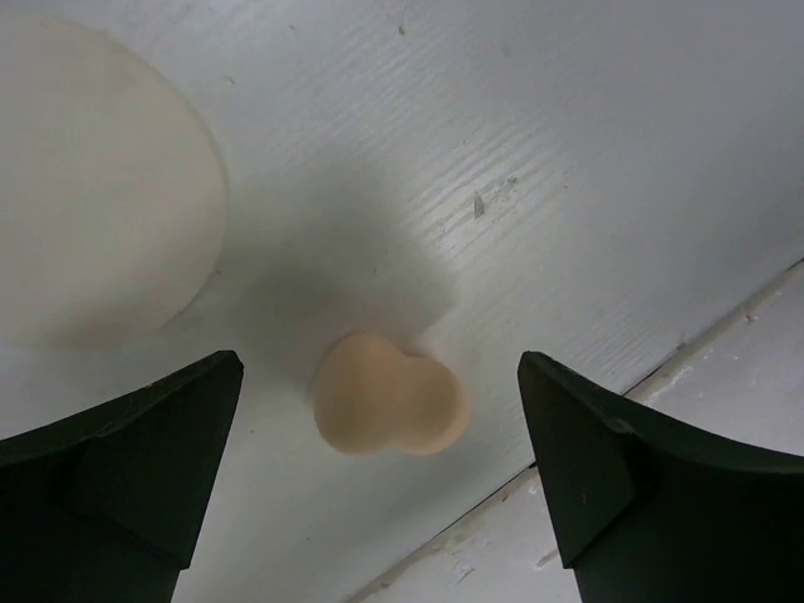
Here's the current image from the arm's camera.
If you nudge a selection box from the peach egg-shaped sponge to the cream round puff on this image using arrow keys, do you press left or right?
left
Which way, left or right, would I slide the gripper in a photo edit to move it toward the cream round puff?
left
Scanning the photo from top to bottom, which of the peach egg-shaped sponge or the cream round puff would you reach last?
the peach egg-shaped sponge
